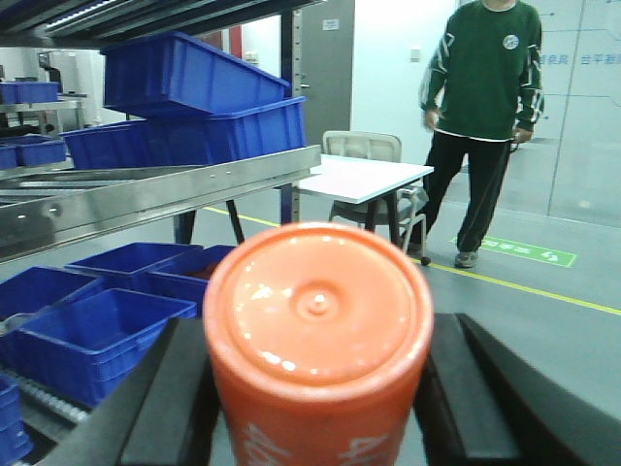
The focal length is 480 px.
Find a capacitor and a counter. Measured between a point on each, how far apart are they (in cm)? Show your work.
Capacitor: at (319, 321), depth ~ 8.7 cm
Counter: at (364, 177), depth ~ 238.4 cm
Offset in the image plane ~ 33.9 cm
Depth offset = 238.4 - 8.7 = 229.7 cm
Total distance = sqrt(offset in the image plane**2 + depth offset**2) = sqrt(33.9**2 + 229.7**2) = 232.2 cm
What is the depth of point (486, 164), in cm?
314.3
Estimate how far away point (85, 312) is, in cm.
161.7
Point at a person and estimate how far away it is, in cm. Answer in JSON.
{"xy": [485, 108], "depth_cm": 292.2}
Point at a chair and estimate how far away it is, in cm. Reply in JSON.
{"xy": [361, 146], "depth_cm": 286.7}
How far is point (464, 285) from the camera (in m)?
3.030
